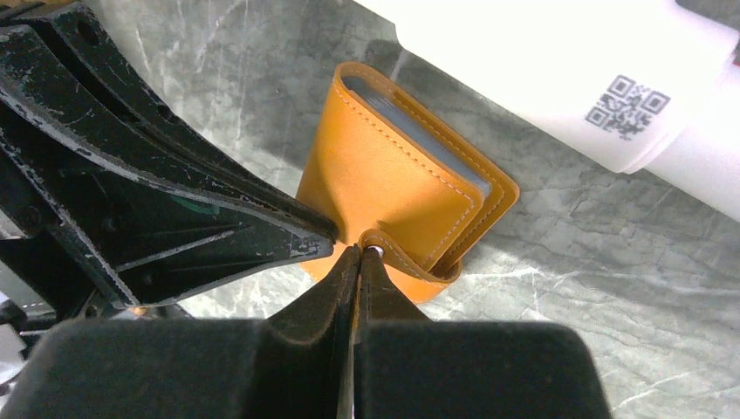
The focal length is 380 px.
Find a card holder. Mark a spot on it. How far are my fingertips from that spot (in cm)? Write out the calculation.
Where the fingertips would meet: at (362, 255), depth ≈ 14.9 cm
Card holder: at (409, 189), depth ≈ 13.0 cm
Ahead = object depth − fingertip depth = 13.0 − 14.9 = -1.9 cm
Right of the fingertips ≈ 1.7 cm
Down from the fingertips ≈ -2.5 cm
Total distance = √(ahead² + right² + down²) = √((-1.9)² + 1.7² + (-2.5)²) = 3.6 cm
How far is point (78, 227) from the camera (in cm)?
12.0
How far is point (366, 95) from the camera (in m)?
0.13
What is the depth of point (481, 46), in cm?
8.6
